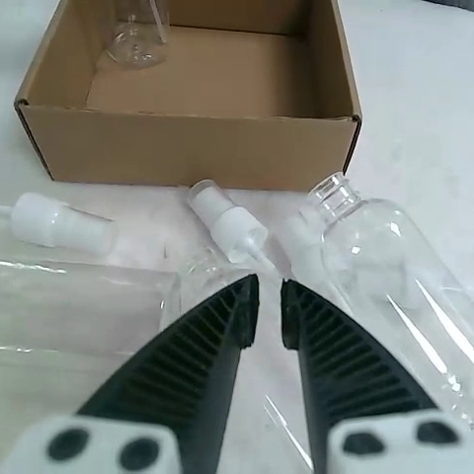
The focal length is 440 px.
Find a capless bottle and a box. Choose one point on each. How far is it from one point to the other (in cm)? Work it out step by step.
Capless bottle: at (418, 286), depth ≈ 23.5 cm
Box: at (192, 137), depth ≈ 21.7 cm
Offset across the image ≈ 13.7 cm
Depth offset = 23.5 - 21.7 = 1.8 cm
Total distance = sqrt(offset across the image^2 + depth offset^2) = sqrt(13.7^2 + 1.8^2) = 13.8 cm
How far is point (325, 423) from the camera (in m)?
0.084
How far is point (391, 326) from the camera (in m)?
0.218
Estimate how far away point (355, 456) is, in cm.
7.1
